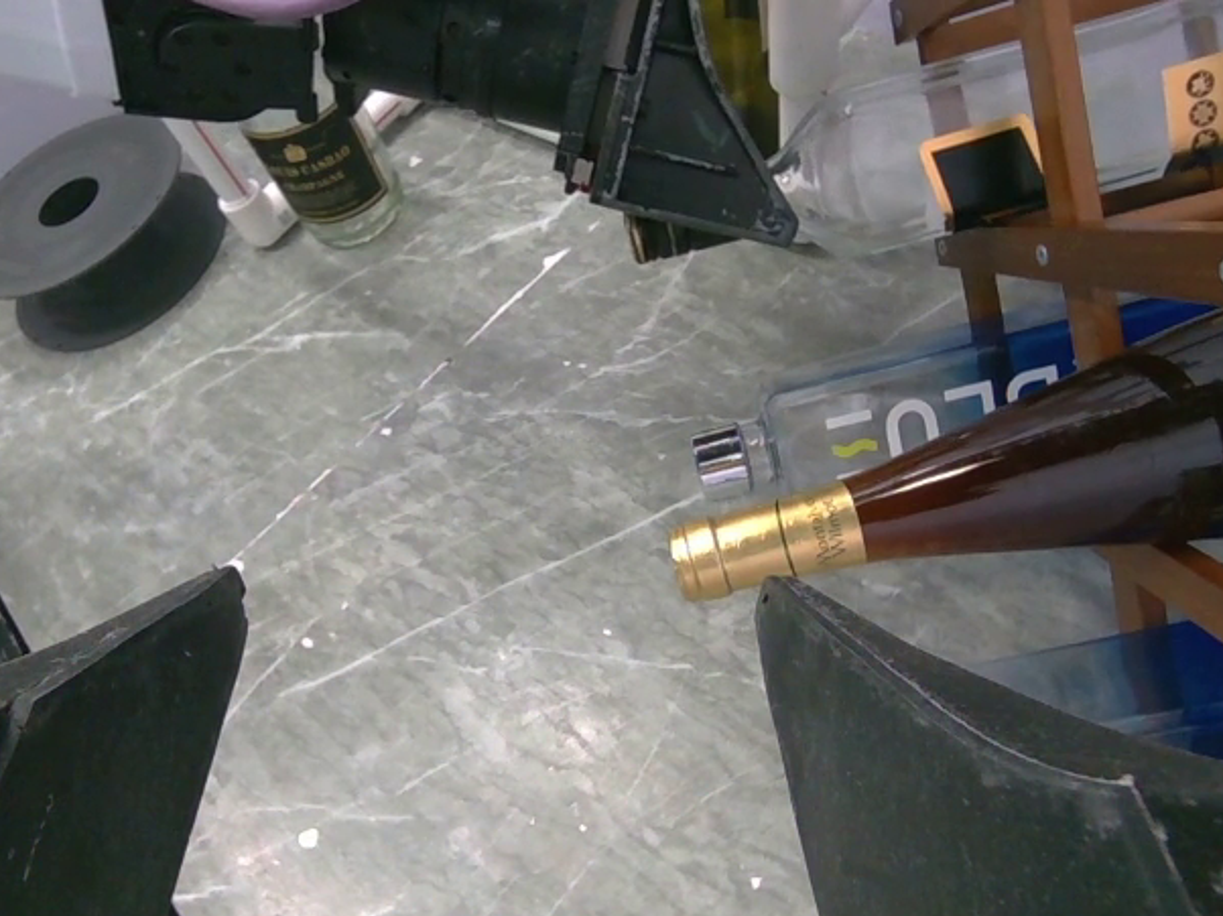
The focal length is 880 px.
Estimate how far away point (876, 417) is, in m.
0.365
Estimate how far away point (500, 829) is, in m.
0.418
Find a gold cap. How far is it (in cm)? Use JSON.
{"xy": [791, 537], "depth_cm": 29.2}
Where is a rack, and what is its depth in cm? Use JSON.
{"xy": [1181, 238], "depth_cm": 23.3}
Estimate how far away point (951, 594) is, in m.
0.415
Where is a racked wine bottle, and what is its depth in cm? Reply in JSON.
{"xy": [1126, 458], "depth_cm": 26.7}
